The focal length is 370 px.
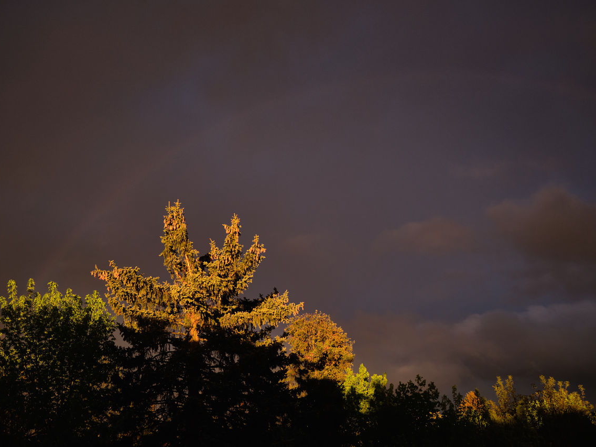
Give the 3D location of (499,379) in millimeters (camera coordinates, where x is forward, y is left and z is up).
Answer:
(43045, -23164, -18038)

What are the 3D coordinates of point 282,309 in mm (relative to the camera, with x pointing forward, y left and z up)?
(20957, 894, -4990)

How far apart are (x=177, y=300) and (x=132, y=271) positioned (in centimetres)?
303

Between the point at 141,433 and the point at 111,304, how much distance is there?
23.4 feet

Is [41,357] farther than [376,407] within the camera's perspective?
No

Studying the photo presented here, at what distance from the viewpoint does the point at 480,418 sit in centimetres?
4017

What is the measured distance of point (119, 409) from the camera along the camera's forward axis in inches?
682

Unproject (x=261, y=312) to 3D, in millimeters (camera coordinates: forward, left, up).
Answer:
(20684, 2070, -5083)

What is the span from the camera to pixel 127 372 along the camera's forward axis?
59.9ft

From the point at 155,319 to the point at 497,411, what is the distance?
40055 mm

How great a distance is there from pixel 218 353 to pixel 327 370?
72.8 ft

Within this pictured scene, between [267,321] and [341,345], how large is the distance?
2410 cm

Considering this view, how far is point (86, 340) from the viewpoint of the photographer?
101ft

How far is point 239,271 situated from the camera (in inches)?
902

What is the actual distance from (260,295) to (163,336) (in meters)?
6.57

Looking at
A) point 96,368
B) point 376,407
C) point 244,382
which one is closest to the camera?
point 244,382

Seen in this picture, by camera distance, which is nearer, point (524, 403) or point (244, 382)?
point (244, 382)

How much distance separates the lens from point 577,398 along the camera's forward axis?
1807 inches

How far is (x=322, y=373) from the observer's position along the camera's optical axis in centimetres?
3764

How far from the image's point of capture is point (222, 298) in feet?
74.3

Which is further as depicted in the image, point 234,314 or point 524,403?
point 524,403

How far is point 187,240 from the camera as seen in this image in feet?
76.4

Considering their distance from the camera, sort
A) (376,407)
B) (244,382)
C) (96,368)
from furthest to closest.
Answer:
(376,407)
(96,368)
(244,382)
